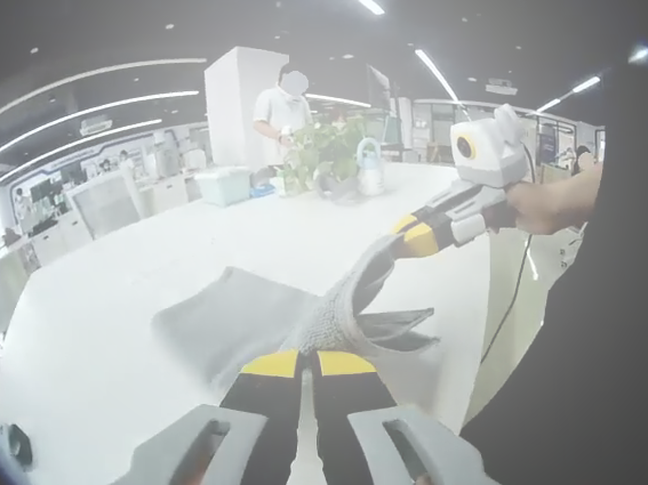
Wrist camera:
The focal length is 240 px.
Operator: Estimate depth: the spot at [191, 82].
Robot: 345.8 centimeters
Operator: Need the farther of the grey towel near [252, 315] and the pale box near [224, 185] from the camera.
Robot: The pale box
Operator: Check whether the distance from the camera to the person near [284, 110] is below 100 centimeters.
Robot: No
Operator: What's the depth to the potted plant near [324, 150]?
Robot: 80.6 centimeters
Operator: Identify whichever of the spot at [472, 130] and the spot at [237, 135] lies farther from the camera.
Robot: The spot at [237, 135]
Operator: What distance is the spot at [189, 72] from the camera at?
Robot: 307.7 centimeters
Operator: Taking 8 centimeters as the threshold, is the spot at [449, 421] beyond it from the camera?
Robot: Yes
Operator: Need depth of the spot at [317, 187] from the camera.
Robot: 85.4 centimeters
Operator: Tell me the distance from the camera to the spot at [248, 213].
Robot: 76.1 centimeters
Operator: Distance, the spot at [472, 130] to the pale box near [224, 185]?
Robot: 86.8 centimeters
